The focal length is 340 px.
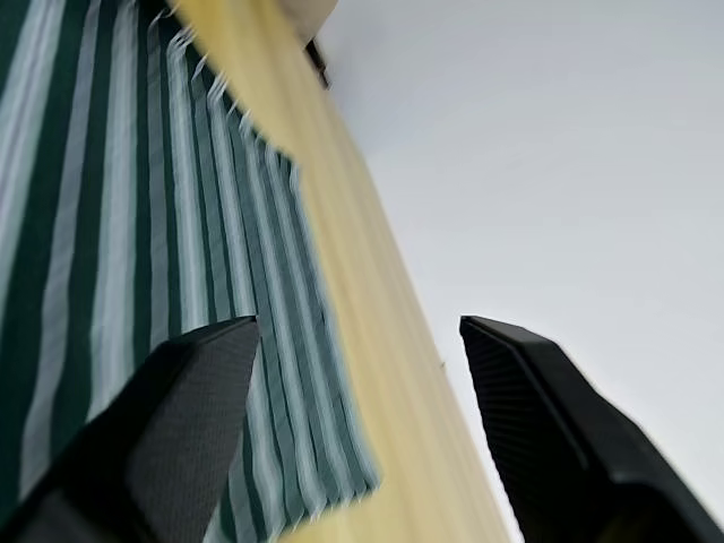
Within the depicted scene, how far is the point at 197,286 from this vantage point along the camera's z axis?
189 millimetres

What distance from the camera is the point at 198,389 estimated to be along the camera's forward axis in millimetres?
68

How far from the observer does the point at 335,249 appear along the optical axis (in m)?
0.452

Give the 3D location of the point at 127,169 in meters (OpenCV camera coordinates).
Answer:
(-0.120, -0.063, 0.176)

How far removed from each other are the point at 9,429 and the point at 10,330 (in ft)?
0.098

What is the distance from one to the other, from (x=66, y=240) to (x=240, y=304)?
10.0 centimetres

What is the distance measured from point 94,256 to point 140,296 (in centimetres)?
2.4

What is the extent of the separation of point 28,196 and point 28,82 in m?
0.058

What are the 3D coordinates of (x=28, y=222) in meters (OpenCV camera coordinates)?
(-0.119, -0.025, 0.122)

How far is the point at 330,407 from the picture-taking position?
10.97 inches

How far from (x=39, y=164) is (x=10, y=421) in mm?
98

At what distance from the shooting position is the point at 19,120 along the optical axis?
131 mm

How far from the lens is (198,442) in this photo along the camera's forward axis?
0.222 ft

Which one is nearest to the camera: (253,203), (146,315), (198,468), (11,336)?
(198,468)

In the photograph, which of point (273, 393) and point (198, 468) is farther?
point (273, 393)

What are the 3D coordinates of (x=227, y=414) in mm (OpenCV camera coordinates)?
(-32, 29, 82)

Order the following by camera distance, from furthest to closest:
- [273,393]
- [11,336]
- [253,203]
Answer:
[253,203], [273,393], [11,336]

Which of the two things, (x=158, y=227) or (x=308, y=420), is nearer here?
(x=158, y=227)

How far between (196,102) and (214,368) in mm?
279

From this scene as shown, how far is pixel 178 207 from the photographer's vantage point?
20.1 centimetres

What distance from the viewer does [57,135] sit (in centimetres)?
14.6

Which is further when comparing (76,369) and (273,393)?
(273,393)

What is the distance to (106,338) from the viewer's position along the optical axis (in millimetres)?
133
